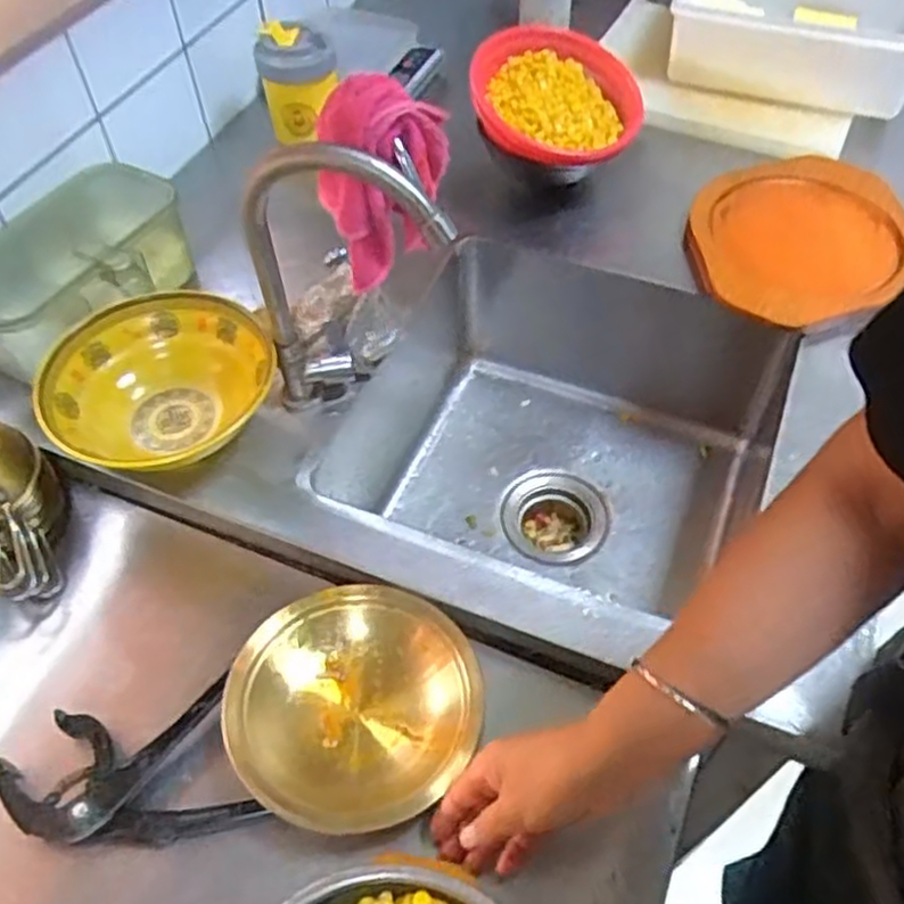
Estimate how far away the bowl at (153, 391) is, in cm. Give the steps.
Opposite edges: (33, 384), (273, 382)
Actual span ~ 19.9 cm
Span in the image = sqrt((273 - 33)**2 + (384 - 382)**2) = 240 px
Focal length ~ 820 px
Depth = focal length * actual span / span in the image = 820 * 19.9 / 240 = 68.0 cm
